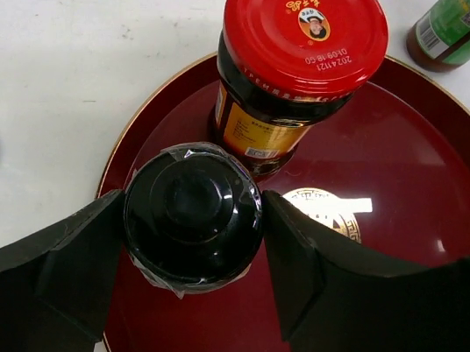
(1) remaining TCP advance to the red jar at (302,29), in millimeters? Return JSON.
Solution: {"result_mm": 41}
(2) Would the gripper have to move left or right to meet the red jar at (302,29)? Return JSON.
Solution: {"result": "right"}
